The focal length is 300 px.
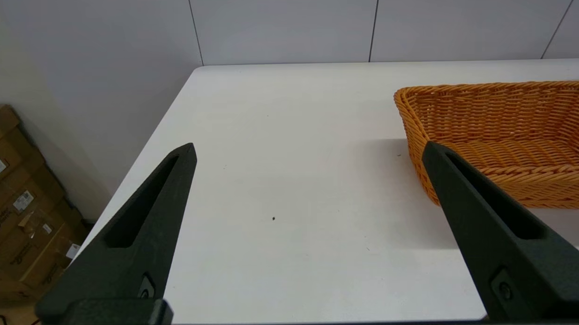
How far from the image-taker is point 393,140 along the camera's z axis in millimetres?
478

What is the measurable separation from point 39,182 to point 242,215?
0.91 meters

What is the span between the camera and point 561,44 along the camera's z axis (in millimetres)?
701

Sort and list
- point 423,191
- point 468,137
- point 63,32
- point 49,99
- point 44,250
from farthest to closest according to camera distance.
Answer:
point 44,250, point 49,99, point 63,32, point 468,137, point 423,191

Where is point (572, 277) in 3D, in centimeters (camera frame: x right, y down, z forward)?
(6.0, 2.4, 6.3)

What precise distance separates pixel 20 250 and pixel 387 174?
106.4cm

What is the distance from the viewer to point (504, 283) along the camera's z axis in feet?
0.25

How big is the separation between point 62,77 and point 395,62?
31.22 inches

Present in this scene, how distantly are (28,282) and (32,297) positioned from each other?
0.233ft

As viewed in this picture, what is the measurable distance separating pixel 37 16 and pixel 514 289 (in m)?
0.87

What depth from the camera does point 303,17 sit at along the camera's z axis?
63.3cm

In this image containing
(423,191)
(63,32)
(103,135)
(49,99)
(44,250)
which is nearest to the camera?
(423,191)

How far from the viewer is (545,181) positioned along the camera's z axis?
29.1cm

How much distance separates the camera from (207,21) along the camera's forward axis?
2.089 ft

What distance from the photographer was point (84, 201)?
3.435ft

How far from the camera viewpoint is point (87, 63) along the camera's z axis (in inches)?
27.56

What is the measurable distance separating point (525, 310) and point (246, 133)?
45.5cm

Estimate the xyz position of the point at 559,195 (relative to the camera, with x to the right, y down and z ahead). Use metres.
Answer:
(0.289, 0.035, 0.318)

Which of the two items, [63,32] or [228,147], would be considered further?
[63,32]

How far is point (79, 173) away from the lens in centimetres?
95.0

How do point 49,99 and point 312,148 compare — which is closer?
point 312,148

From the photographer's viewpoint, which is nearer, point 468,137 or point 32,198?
point 468,137

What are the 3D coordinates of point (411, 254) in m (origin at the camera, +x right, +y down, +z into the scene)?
(0.133, 0.100, 0.325)
